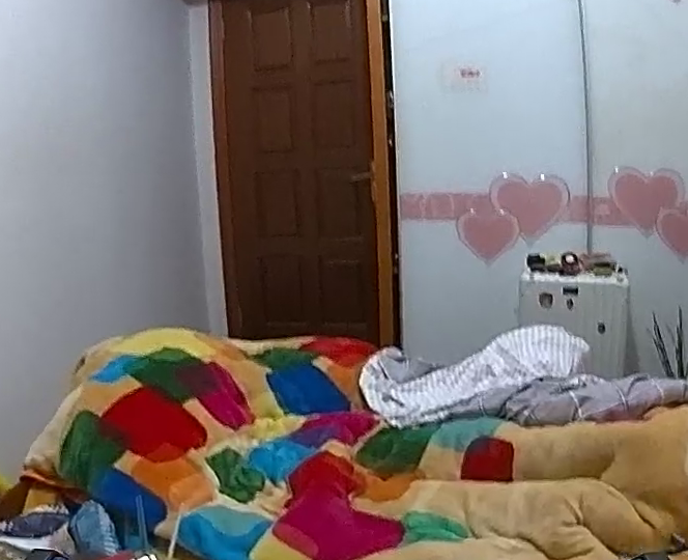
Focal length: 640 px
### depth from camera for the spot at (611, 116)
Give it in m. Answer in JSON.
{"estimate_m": 2.126}

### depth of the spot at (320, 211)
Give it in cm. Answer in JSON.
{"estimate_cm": 306.2}

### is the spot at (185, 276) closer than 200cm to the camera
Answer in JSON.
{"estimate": false}

